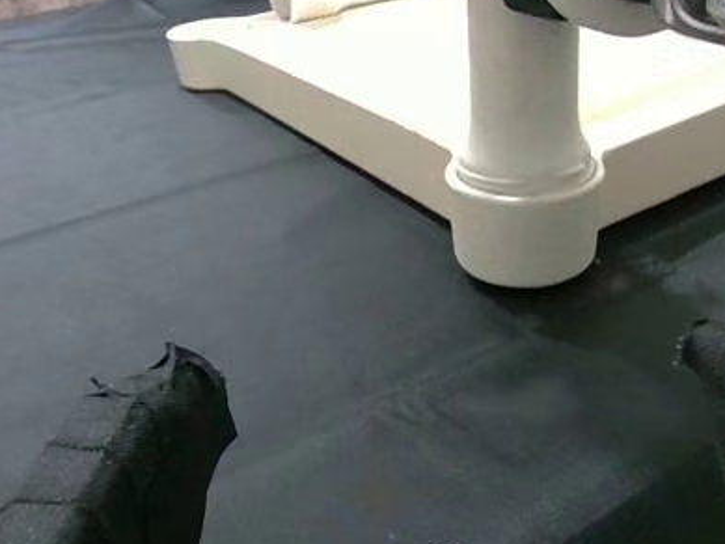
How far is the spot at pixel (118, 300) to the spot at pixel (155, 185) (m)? 0.106 m
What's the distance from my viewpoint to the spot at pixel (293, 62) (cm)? 43.3 cm
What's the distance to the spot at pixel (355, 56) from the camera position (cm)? 43.6 cm
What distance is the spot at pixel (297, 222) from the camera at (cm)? 33.9 cm
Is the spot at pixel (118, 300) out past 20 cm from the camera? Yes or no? Yes
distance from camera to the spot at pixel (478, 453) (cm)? 20.5 cm
